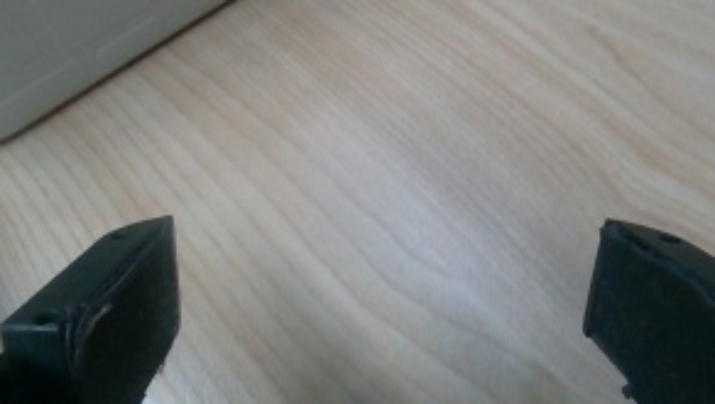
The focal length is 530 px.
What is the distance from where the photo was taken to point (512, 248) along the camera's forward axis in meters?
0.140

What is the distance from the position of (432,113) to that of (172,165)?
0.083 m

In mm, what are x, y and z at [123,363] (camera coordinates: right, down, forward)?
(-33, 23, 73)

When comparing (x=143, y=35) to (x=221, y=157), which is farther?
(x=143, y=35)

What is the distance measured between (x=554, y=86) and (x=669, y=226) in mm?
54

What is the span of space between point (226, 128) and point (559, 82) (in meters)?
0.105

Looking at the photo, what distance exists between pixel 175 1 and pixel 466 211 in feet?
0.411

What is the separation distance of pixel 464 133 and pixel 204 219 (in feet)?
0.265

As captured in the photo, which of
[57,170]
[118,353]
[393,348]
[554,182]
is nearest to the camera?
[118,353]

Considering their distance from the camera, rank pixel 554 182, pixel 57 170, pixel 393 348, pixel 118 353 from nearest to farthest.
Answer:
1. pixel 118 353
2. pixel 393 348
3. pixel 554 182
4. pixel 57 170

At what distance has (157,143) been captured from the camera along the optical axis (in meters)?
0.172

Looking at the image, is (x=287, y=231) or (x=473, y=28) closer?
(x=287, y=231)

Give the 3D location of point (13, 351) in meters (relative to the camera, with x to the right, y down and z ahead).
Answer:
(-0.041, 0.018, 0.060)

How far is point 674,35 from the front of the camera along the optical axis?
17.4 cm

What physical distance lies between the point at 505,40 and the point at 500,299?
0.092 meters

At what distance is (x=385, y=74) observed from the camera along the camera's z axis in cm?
17.8

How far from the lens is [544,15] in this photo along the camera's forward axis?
185mm

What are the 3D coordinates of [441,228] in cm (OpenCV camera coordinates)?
(2.3, 0.7, 14.5)

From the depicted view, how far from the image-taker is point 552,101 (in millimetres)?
165

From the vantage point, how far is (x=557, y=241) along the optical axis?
14.0cm

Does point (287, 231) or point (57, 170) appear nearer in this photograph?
point (287, 231)

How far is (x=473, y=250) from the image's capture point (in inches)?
5.52

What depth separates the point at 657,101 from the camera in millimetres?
161
